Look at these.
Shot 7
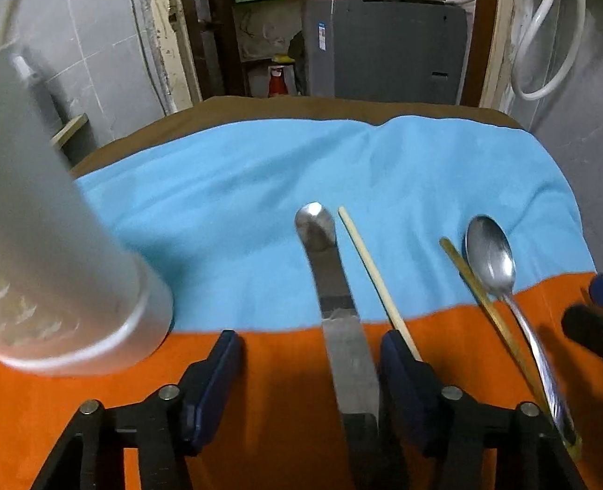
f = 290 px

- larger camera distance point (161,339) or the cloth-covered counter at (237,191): the cloth-covered counter at (237,191)
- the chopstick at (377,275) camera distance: 13 centimeters
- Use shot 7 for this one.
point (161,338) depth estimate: 12 centimeters
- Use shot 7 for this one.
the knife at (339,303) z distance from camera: 13 centimeters
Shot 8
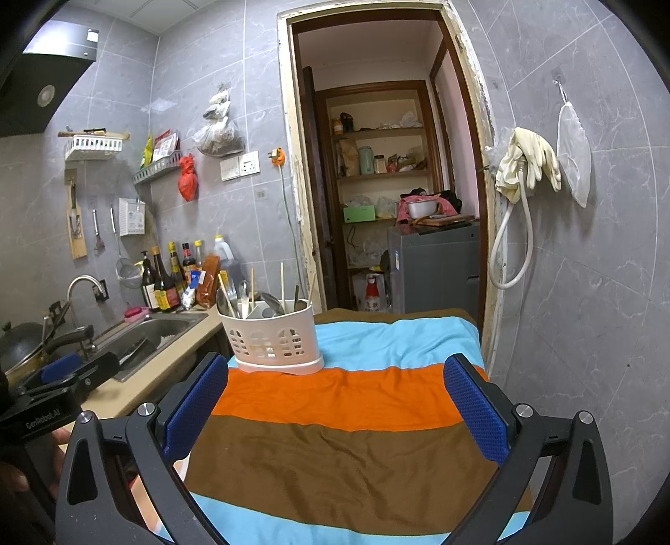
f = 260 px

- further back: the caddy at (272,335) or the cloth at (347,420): the caddy
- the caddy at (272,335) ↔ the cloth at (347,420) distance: 19 centimeters
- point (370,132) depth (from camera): 189 centimeters
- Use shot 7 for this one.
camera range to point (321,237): 15 centimeters
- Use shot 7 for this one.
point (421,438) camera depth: 6 centimeters
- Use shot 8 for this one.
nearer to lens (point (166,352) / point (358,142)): point (166,352)
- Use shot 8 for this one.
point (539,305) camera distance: 68 centimeters
